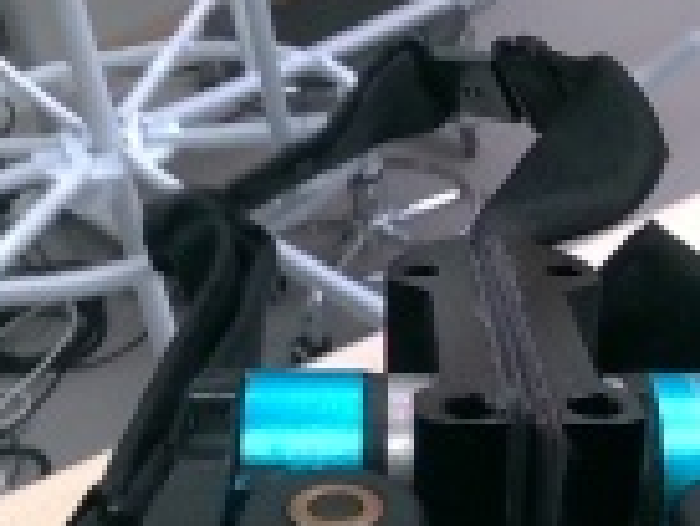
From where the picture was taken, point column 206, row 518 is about 78 mm away.
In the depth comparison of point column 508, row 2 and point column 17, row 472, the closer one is point column 17, row 472.
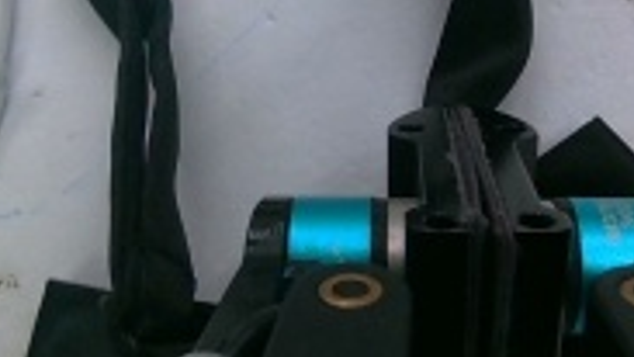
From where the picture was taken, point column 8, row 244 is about 129 mm away.
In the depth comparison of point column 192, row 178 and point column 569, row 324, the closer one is point column 569, row 324.
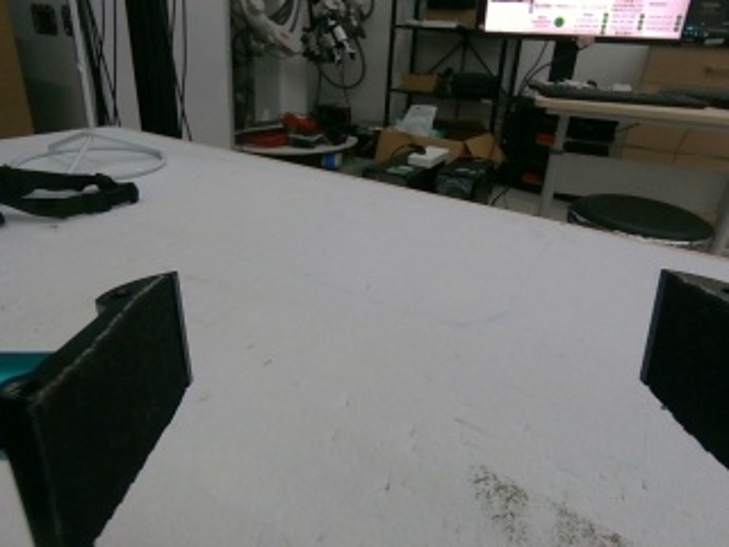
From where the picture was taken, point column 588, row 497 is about 161 mm away.
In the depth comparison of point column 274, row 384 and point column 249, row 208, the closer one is point column 274, row 384.
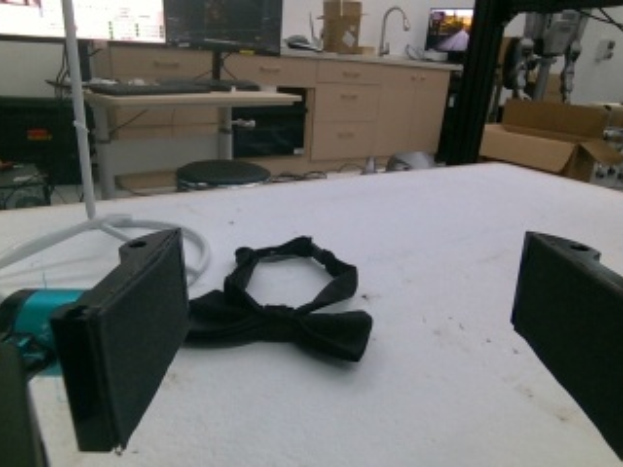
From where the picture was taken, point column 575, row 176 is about 1922 mm away.
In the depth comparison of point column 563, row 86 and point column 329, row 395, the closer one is point column 329, row 395.
